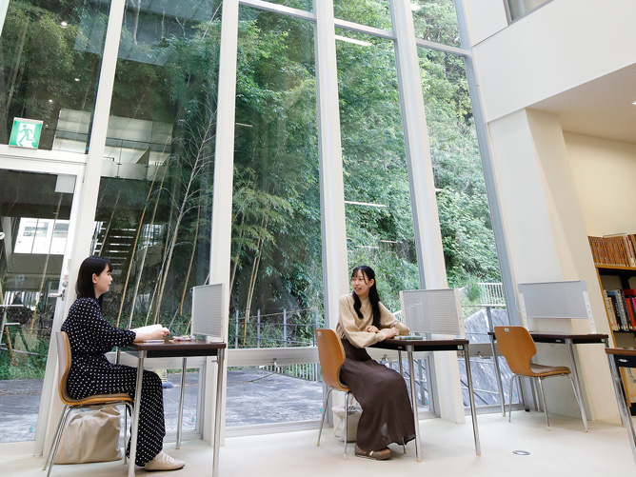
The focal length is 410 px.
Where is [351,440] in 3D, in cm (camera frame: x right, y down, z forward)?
(26, 153, 312)

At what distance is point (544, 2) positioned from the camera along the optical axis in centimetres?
444

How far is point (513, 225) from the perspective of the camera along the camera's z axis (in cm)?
462

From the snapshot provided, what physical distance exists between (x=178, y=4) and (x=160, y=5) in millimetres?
177

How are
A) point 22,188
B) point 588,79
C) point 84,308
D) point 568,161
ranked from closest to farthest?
1. point 84,308
2. point 22,188
3. point 588,79
4. point 568,161

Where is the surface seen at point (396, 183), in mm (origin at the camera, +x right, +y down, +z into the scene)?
(872, -613, 4559)

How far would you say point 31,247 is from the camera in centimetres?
319

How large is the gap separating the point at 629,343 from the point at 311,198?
368 centimetres

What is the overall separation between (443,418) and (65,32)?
16.1ft

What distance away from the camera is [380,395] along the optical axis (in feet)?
9.04

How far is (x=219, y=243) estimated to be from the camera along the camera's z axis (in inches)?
141

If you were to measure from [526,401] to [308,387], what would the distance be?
2.40m

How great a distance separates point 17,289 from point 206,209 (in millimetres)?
1547

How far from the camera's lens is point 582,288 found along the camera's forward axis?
3.77 meters

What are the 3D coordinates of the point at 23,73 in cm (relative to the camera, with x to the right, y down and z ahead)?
(-245, -137, 342)

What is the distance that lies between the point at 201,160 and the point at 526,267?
3.57 metres

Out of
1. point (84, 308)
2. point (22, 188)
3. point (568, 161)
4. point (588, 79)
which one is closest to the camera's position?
point (84, 308)

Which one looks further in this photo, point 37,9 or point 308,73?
point 308,73

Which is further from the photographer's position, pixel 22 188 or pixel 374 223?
pixel 374 223

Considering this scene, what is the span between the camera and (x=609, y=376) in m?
4.03

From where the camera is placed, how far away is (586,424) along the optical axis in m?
3.48

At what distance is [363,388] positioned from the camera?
2.82 m

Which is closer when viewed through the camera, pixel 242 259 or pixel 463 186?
pixel 242 259
